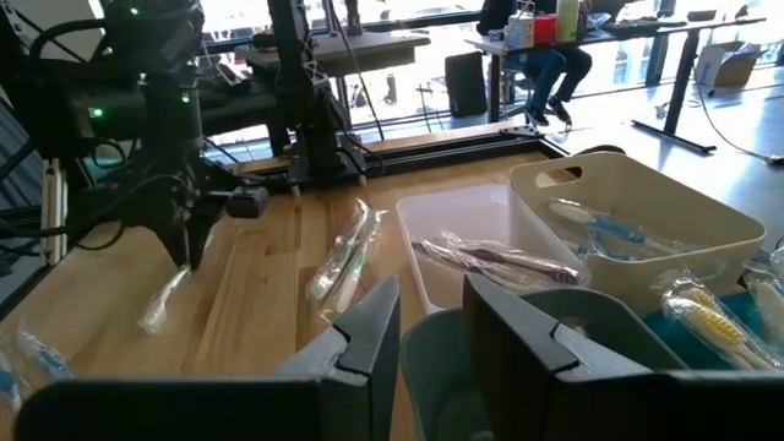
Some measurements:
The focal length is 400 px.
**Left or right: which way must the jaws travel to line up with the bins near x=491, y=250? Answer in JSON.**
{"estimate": "right"}

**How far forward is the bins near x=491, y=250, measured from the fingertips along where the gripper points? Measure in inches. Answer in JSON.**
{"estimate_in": 10.1}

